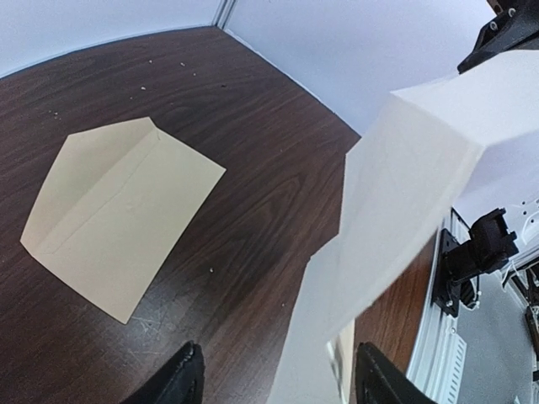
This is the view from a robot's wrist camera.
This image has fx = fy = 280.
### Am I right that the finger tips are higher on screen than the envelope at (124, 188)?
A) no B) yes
A

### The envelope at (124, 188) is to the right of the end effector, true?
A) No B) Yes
A

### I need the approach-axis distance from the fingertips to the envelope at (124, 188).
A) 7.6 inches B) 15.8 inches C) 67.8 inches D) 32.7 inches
A

